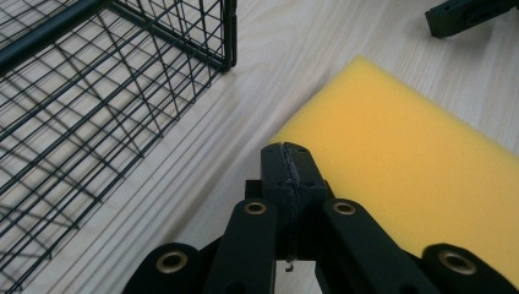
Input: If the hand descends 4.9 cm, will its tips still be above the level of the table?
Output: No
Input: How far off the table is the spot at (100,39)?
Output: 0.0 cm
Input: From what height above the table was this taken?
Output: 12.5 cm
